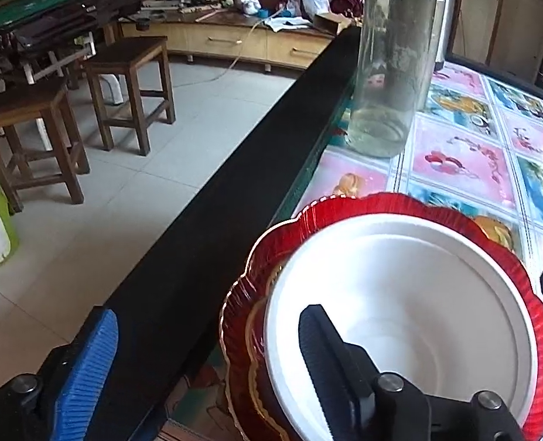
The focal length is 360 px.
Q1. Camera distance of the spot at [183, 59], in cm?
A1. 240.8cm.

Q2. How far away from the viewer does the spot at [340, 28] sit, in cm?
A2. 191.9cm.

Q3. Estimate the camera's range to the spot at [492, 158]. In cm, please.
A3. 37.8cm.

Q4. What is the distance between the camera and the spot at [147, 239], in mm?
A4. 1216mm.

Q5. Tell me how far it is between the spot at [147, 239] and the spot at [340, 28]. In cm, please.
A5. 164.9cm.

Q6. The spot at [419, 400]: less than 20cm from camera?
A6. Yes.

